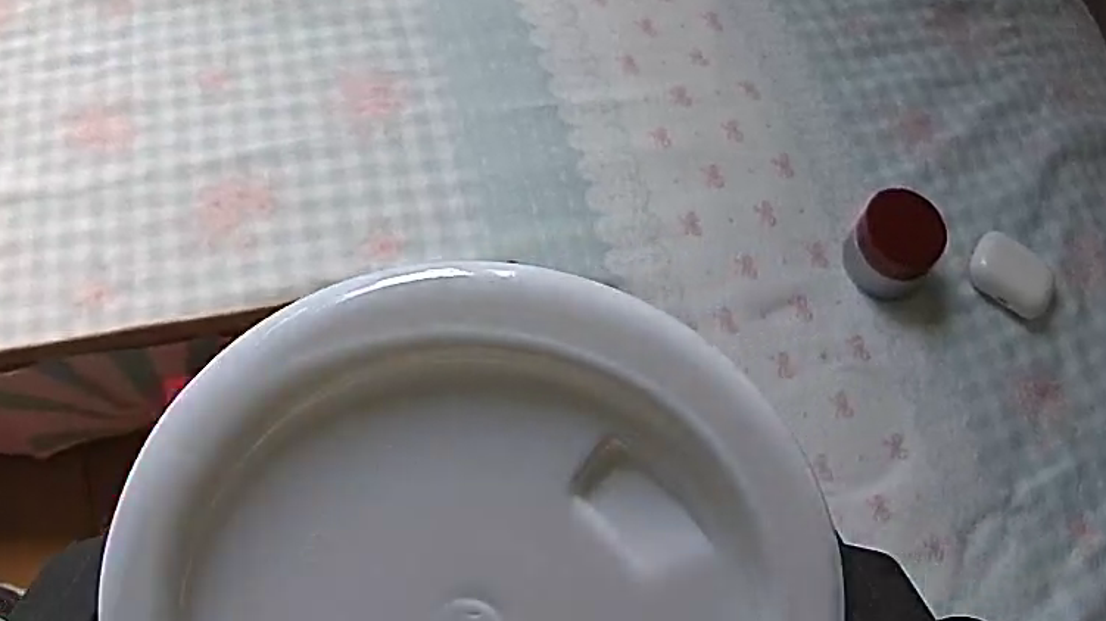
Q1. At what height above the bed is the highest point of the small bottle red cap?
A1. Roughly 3.4 cm.

